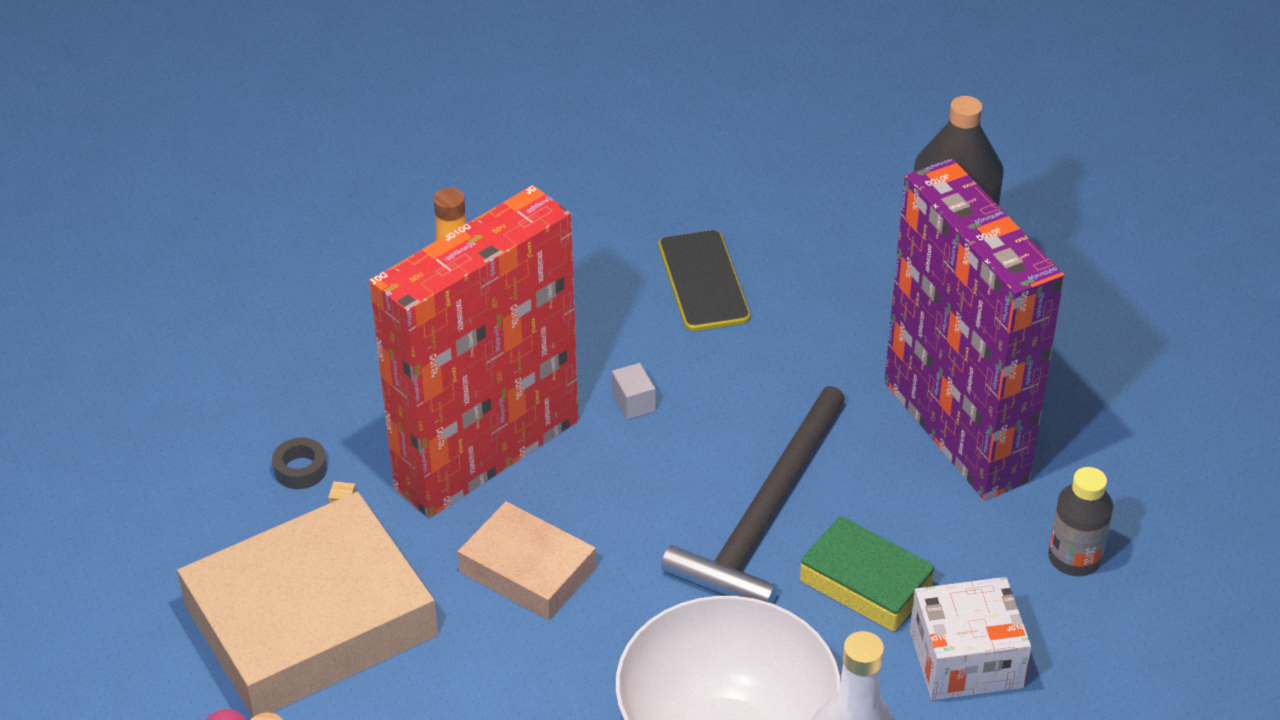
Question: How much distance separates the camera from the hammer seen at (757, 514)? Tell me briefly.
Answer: The depth of the hammer seen at (757, 514) is 2.2 metres.

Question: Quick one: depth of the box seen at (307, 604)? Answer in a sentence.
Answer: The camera is separated from the box seen at (307, 604) by 2.1 metres.

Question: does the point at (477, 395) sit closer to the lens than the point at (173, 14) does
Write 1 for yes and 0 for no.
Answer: 1

